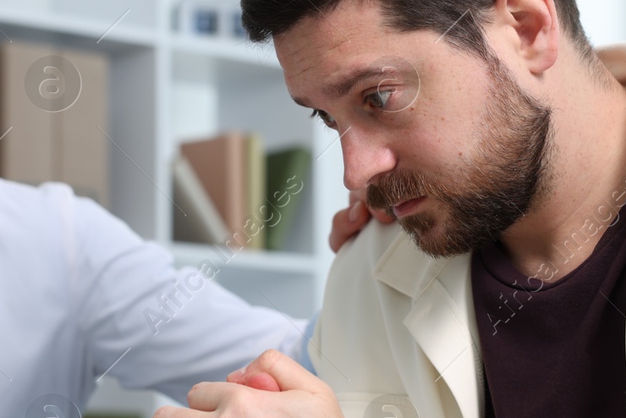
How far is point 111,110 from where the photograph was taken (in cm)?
301

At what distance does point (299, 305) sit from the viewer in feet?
10.4

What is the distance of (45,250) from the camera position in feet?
5.15

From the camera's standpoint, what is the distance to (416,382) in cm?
115

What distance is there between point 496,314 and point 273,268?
198 centimetres

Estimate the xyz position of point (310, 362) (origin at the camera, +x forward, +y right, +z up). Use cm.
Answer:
(143, 0, -19)

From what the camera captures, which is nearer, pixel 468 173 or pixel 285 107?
pixel 468 173

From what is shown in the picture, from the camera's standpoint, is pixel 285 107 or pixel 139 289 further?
pixel 285 107

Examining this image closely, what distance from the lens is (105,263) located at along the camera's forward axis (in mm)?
1566

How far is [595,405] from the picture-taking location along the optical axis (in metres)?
1.06

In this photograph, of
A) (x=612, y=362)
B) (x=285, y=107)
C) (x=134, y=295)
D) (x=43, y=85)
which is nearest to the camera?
(x=612, y=362)

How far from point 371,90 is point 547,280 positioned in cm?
25

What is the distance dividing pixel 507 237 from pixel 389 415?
8.3 inches

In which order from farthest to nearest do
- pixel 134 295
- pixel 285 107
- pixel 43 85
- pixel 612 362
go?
pixel 285 107 > pixel 43 85 > pixel 134 295 > pixel 612 362

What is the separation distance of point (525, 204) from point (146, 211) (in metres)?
1.89

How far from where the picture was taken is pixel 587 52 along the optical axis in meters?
1.14

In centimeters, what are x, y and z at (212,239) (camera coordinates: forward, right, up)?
(297, -25, -8)

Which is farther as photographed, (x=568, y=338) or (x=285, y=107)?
(x=285, y=107)

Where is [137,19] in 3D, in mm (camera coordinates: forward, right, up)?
(2942, -437, 472)

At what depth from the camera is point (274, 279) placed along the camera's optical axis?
10.5 ft

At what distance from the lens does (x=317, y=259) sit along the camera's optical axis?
3138 millimetres

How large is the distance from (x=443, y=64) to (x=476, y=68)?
0.03 m

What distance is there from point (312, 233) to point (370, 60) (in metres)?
2.16
